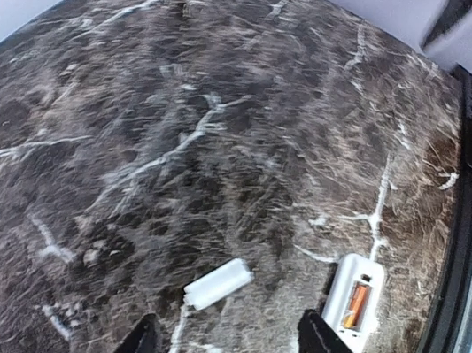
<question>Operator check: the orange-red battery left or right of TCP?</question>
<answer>It's right for the orange-red battery.</answer>
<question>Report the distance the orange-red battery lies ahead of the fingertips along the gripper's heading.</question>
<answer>Around 99 millimetres forward.</answer>
